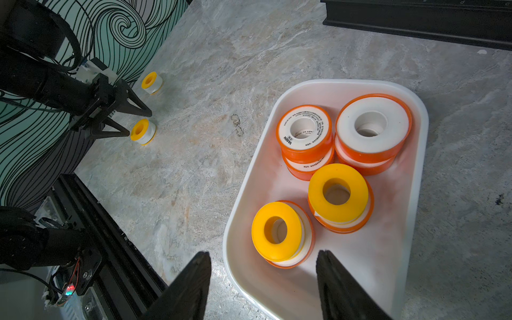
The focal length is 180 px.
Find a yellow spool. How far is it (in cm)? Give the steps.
Pixel: (336, 174)
Edges: (328, 220), (348, 166)
Size in the image = sqrt((348 - 328)^2 + (220 - 166)^2) = 58 px
True size: about 5.7 cm
Depth = focal length * true size / size in the image = 180 * 5.7 / 58 = 17.7 cm
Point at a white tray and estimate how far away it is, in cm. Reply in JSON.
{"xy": [372, 251], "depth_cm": 19.4}
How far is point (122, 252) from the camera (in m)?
0.344
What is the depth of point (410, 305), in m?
0.171
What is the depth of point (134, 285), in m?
0.302
